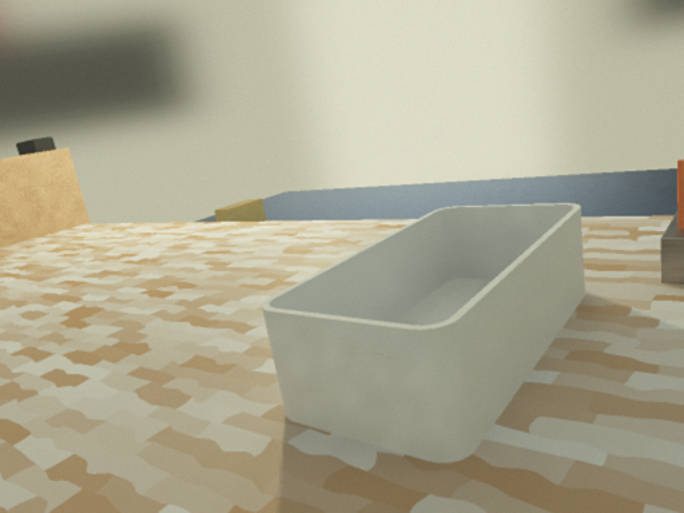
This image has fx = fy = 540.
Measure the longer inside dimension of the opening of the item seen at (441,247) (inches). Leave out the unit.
10.2

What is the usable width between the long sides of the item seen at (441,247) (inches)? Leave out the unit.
5.0

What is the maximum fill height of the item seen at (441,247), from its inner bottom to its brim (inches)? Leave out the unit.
2.9

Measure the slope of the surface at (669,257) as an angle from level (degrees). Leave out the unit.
90

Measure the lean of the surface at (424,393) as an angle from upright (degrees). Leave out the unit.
0

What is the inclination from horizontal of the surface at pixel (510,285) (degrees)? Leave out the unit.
90

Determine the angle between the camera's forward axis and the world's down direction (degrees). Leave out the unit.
75

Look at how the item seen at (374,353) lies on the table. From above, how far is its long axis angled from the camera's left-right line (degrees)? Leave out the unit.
53

